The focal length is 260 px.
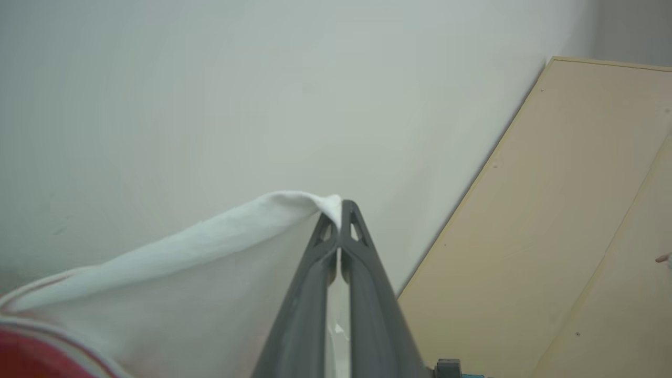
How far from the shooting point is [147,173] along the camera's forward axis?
44.5 centimetres

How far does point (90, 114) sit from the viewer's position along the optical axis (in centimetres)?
36.9

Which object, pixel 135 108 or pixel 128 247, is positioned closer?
pixel 135 108

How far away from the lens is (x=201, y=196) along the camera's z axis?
51.2cm

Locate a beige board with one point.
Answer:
[550,209]

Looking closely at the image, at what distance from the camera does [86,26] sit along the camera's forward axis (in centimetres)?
33.2

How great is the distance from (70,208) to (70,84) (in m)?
0.195

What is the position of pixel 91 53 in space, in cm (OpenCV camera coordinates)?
(-36.2, -21.6, 34.6)

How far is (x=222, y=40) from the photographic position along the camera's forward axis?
39.1cm

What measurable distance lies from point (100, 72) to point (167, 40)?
11.2 centimetres

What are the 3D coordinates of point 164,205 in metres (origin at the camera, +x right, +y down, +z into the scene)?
(-0.335, 0.010, 0.480)

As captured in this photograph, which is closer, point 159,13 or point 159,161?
point 159,13

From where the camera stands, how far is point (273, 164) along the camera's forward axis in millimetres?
446

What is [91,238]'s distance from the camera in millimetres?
421

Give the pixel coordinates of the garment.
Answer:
(174, 262)

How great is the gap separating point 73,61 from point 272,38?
0.948 feet

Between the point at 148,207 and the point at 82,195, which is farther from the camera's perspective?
the point at 148,207

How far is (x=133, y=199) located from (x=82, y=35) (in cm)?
25.9

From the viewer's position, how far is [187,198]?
500 mm
